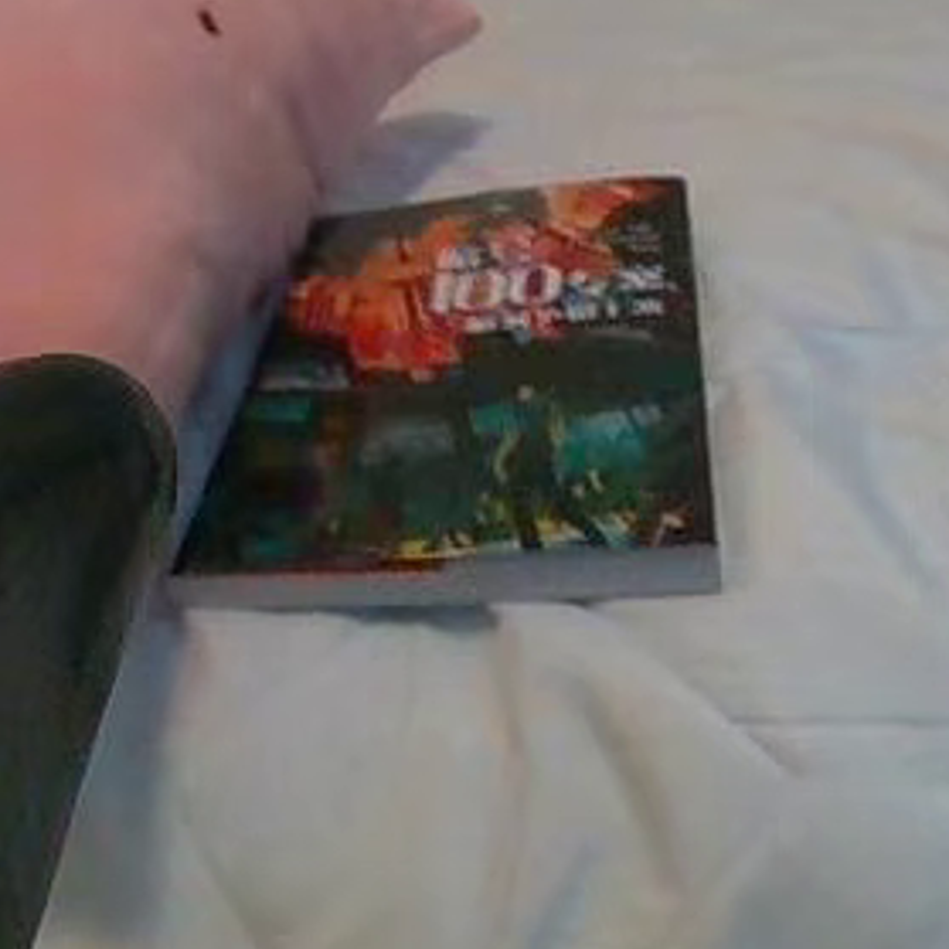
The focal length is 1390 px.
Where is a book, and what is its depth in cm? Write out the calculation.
Location: (471, 423)
Endpoints: (237, 415), (702, 382)
Span in pixels = sqrt((702 - 237)^2 + (415 - 382)^2) = 466 px
True span ≈ 13.9 cm
Depth = focal length * true span / span in pixels = 1390 * 13.9 / 466 = 41.5 cm
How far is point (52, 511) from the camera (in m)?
0.083
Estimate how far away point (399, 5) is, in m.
0.528
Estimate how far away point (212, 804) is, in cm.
32.4
